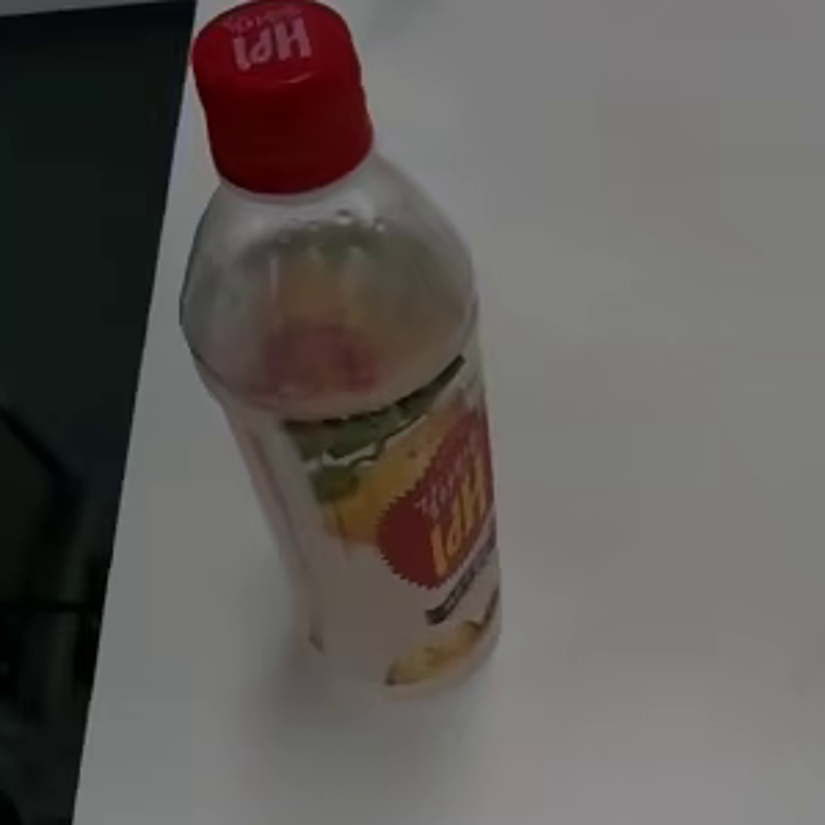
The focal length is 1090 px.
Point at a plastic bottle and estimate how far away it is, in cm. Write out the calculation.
Location: (349, 387)
Edges: (217, 397), (475, 292)
Size in pixels = √((475 − 217)² + (397 − 292)²) = 279 px
True size ≈ 6.1 cm
Depth = focal length × true size / size in pixels = 1090 × 6.1 / 279 = 23.8 cm
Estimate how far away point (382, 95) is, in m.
0.514
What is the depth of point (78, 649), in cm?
56.5
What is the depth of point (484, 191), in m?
0.475
